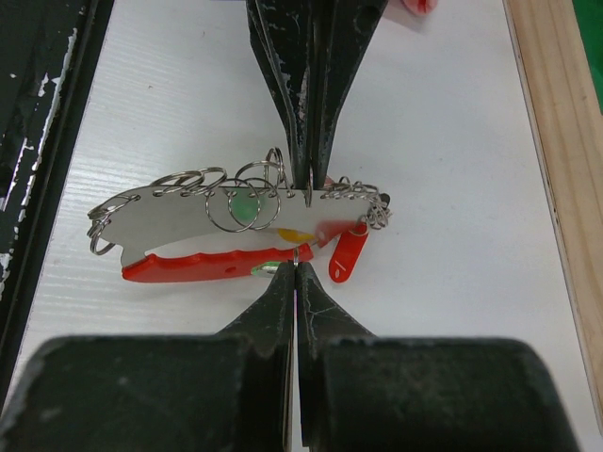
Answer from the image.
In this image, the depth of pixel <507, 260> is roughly 31.7 centimetres.
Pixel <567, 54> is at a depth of 32.9 centimetres.
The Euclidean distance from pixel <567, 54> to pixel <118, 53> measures 37.4 centimetres.
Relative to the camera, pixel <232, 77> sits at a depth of 26.1 centimetres.
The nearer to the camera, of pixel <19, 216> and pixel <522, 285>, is pixel <19, 216>.
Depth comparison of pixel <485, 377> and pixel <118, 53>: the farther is pixel <118, 53>.
